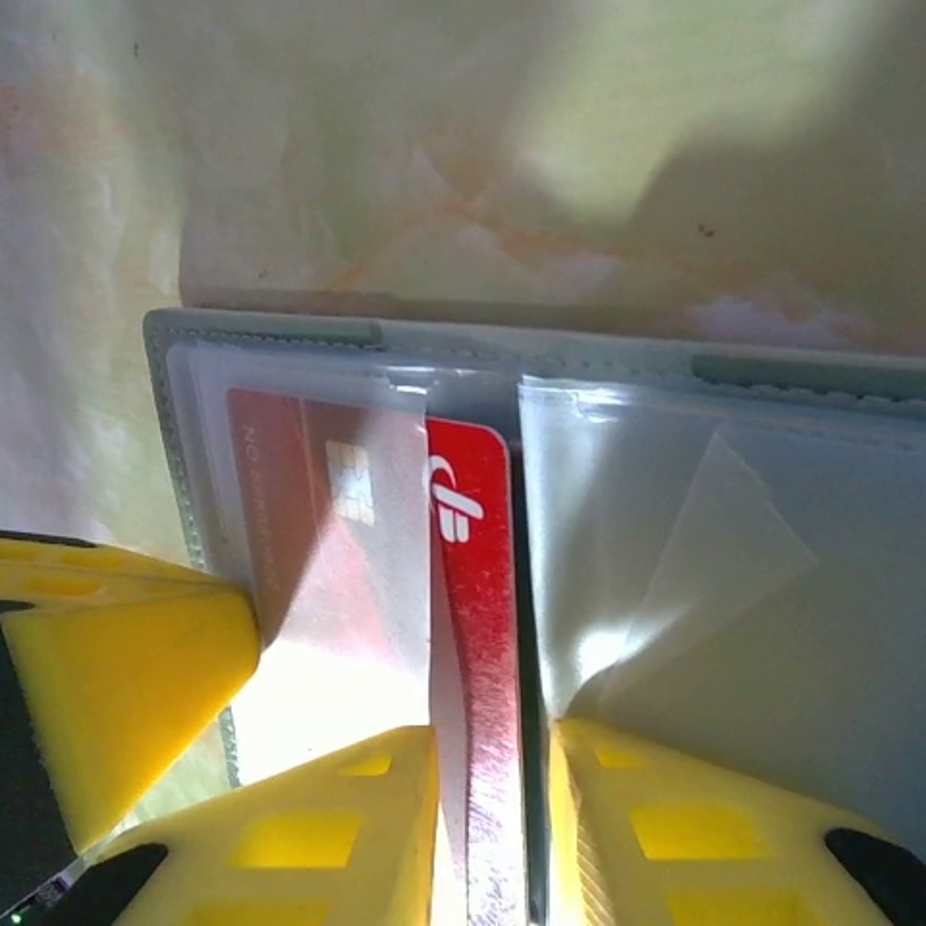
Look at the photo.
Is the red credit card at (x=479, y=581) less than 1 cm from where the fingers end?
Nope.

